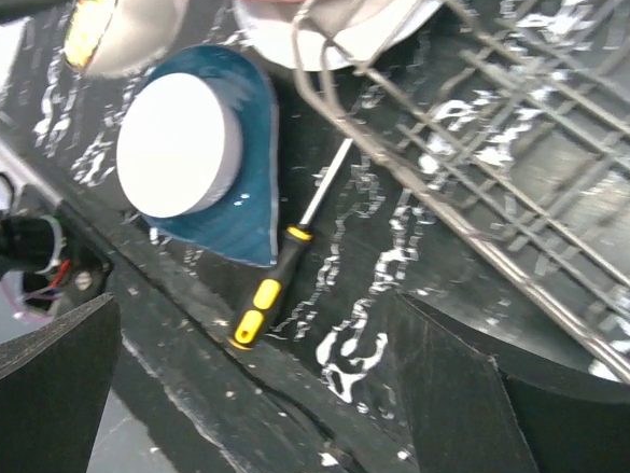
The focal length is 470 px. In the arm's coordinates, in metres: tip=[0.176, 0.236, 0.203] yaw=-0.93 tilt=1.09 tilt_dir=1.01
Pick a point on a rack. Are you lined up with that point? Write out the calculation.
Rack: pixel (556, 152)
Where the gripper would land if it went straight down: (422, 293)
Gap right in the picture ≈ 0.079 m
Gap up in the picture ≈ 0.079 m
Picture right, in the arm's axes = (cos(yaw), sin(yaw)) = (cos(-0.93), sin(-0.93)) = (0.598, -0.802)
Picture up, in the arm's axes = (-sin(yaw), cos(yaw)) = (0.802, 0.598)
Move = gap right × picture right + gap up × picture up = 0.079 × (0.598, -0.802) + 0.079 × (0.802, 0.598) = (0.111, -0.016) m
Target = tip + move = (0.176, 0.236) + (0.111, -0.016) = (0.287, 0.220) m
Distance to move = √(0.111² + (-0.016)²) = 0.112 m
Lined up (within 0.02 m)? 0.112 ≥ 0.02, so no
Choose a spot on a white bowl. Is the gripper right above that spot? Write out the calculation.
White bowl: pixel (178, 139)
Where the gripper would land if it went straight down: (422, 293)
Gap right in the picture ≈ -0.160 m
Gap up in the picture ≈ 0.117 m
Picture right, in the arm's axes = (cos(yaw), sin(yaw)) = (cos(-0.93), sin(-0.93)) = (0.598, -0.802)
Picture up, in the arm's axes = (-sin(yaw), cos(yaw)) = (0.802, 0.598)
Move = gap right × picture right + gap up × picture up = -0.160 × (0.598, -0.802) + 0.117 × (0.802, 0.598) = (-0.002, 0.198) m
Target = tip + move = (0.176, 0.236) + (-0.002, 0.198) = (0.174, 0.434) m
Distance to move = √((-0.002)² + 0.198²) = 0.198 m
Lined up (within 0.02 m)? 0.198 ≥ 0.02, so no
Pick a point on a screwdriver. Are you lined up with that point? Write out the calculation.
Screwdriver: pixel (257, 316)
Where the gripper would land if it went straight down: (422, 293)
Gap right in the picture ≈ -0.114 m
Gap up in the picture ≈ -0.017 m
Picture right, in the arm's axes = (cos(yaw), sin(yaw)) = (cos(-0.93), sin(-0.93)) = (0.598, -0.802)
Picture up, in the arm's axes = (-sin(yaw), cos(yaw)) = (0.802, 0.598)
Move = gap right × picture right + gap up × picture up = -0.114 × (0.598, -0.802) + (-0.017) × (0.802, 0.598) = (-0.082, 0.081) m
Target = tip + move = (0.176, 0.236) + (-0.082, 0.081) = (0.094, 0.317) m
Distance to move = √((-0.082)² + 0.081²) = 0.115 m
Lined up (within 0.02 m)? 0.115 ≥ 0.02, so no
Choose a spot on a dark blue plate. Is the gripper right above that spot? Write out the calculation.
Dark blue plate: pixel (232, 230)
Where the gripper would land if it went straight down: (422, 293)
Gap right in the picture ≈ -0.141 m
Gap up in the picture ≈ 0.050 m
Picture right, in the arm's axes = (cos(yaw), sin(yaw)) = (cos(-0.93), sin(-0.93)) = (0.598, -0.802)
Picture up, in the arm's axes = (-sin(yaw), cos(yaw)) = (0.802, 0.598)
Move = gap right × picture right + gap up × picture up = -0.141 × (0.598, -0.802) + 0.050 × (0.802, 0.598) = (-0.044, 0.143) m
Target = tip + move = (0.176, 0.236) + (-0.044, 0.143) = (0.132, 0.379) m
Distance to move = √((-0.044)² + 0.143²) = 0.150 m
Lined up (within 0.02 m)? 0.150 ≥ 0.02, so no
